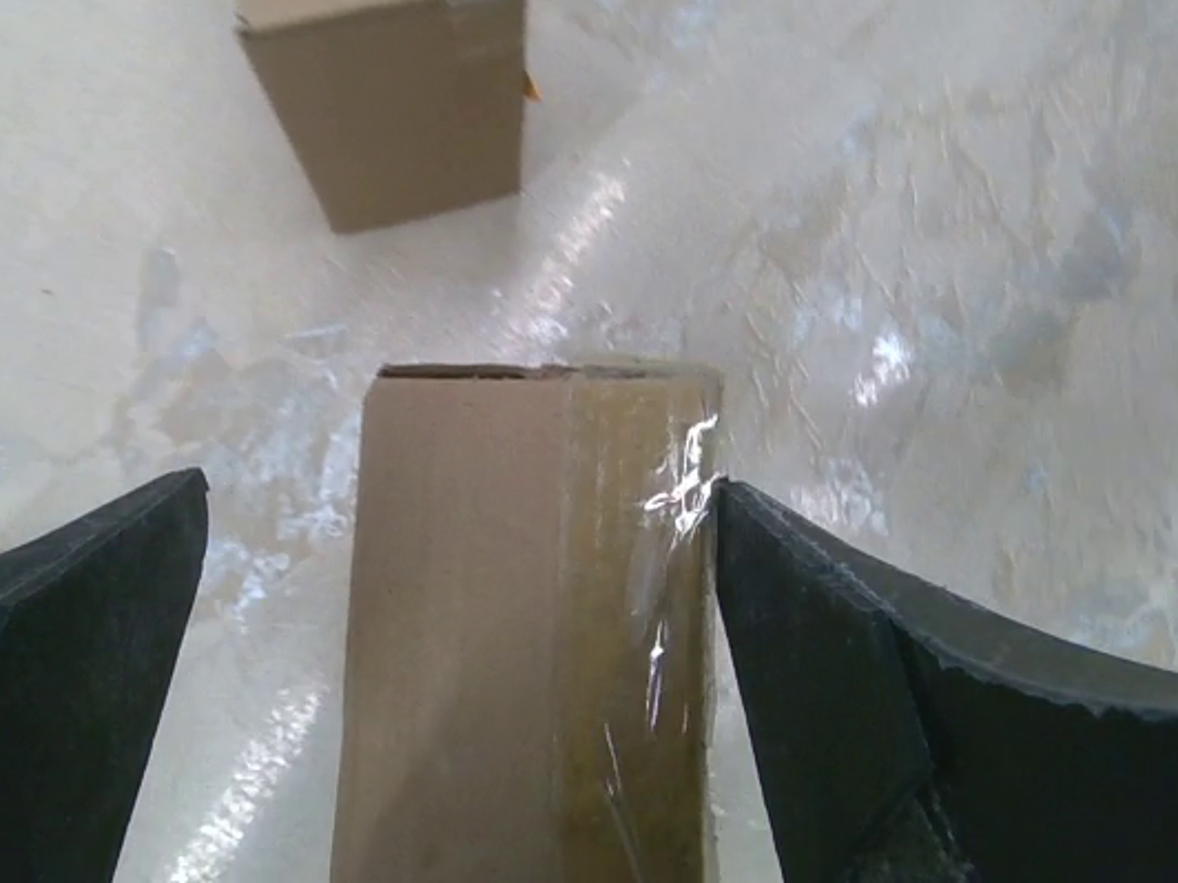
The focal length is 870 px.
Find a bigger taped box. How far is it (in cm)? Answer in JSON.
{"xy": [525, 726], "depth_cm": 12.1}
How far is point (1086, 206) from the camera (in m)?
0.267
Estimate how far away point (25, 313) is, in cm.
26.8
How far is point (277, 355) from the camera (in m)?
0.263
